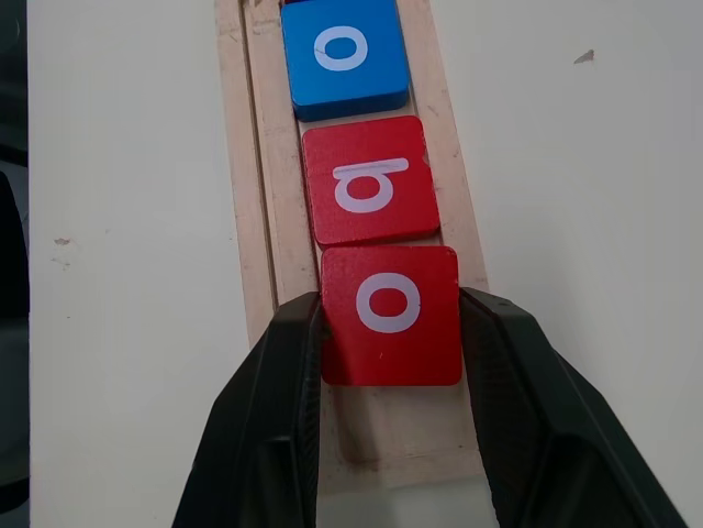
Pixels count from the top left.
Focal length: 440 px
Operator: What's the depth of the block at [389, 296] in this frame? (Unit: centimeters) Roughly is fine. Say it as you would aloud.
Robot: nine centimetres
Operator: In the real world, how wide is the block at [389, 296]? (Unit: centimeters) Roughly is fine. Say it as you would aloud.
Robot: three centimetres
